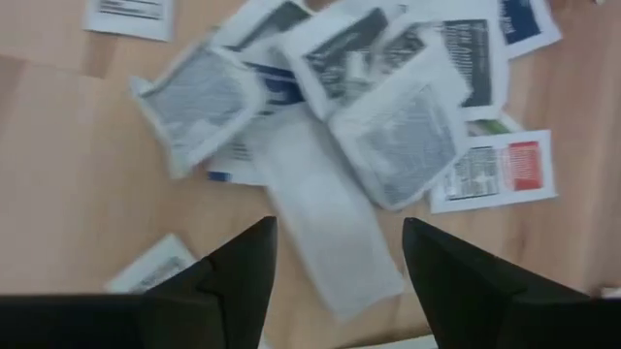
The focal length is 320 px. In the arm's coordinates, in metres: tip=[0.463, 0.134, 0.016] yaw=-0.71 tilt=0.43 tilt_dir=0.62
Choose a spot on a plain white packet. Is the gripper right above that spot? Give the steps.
Plain white packet: at (324, 207)
Where the gripper would land: (332, 223)
Gap right in the image ~ -0.004 m
Gap up in the image ~ 0.006 m
Image right, in the arm's axes = (cos(yaw), sin(yaw)) = (cos(-0.71), sin(-0.71)) = (0.758, -0.652)
Image up, in the arm's axes = (-sin(yaw), cos(yaw)) = (0.652, 0.758)
Move = gap right * image right + gap up * image up = -0.004 * (0.758, -0.652) + 0.006 * (0.652, 0.758) = (0.001, 0.007) m
New position = tip + move = (0.463, 0.134) + (0.001, 0.007) = (0.464, 0.141) m
Length of the move = sqrt(0.001**2 + 0.007**2) = 0.007 m
Lined up (within 0.02 m)? 0.007 < 0.02, so yes
